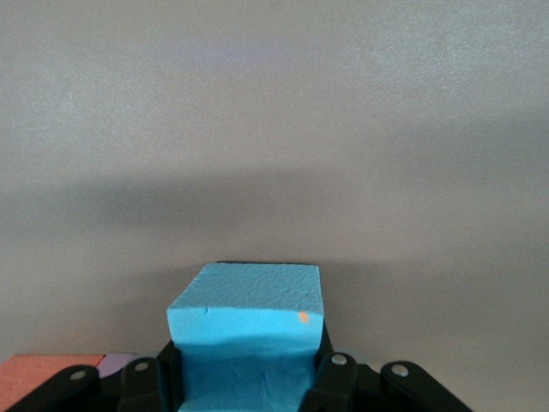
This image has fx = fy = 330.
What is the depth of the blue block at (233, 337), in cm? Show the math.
Physical size ≈ 5.3 cm
Endpoints: (171, 337), (321, 337)
Size in pixels = 321 - 171 = 150 px
Depth = focal length * physical size / size in pixels = 330 * 5.3 / 150 = 11.7 cm
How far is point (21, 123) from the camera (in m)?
0.17
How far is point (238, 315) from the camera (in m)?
0.11
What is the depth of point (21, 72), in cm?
16.4
